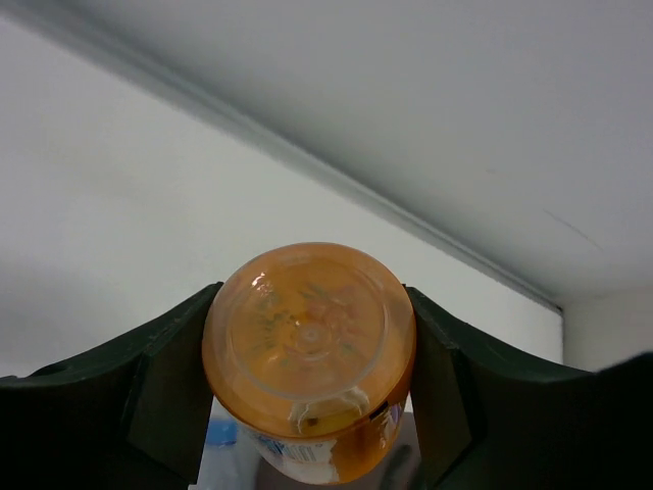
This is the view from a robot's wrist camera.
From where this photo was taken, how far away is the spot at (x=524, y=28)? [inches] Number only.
14.7
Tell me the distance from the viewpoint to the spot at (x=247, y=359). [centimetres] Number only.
11.3
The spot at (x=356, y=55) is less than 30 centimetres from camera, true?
no
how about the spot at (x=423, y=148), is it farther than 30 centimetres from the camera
yes
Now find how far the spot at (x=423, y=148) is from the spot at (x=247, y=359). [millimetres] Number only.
489
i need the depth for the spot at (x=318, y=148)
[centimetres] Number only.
58.4
